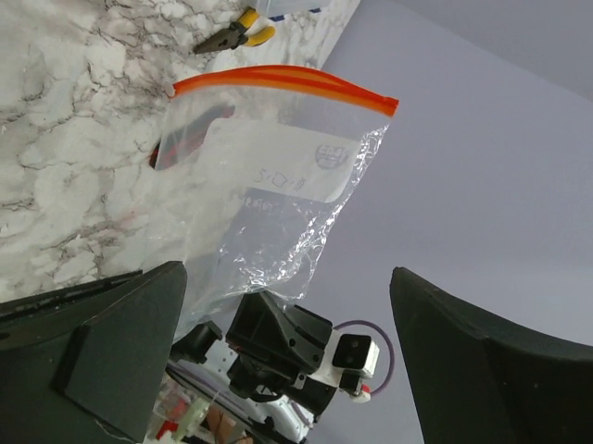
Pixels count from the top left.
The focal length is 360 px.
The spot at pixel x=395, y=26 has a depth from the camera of 84.1 centimeters.
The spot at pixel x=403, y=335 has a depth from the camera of 12.4 centimeters.
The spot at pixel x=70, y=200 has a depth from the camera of 36.0 centimeters.
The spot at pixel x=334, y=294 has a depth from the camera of 89.5 centimeters.
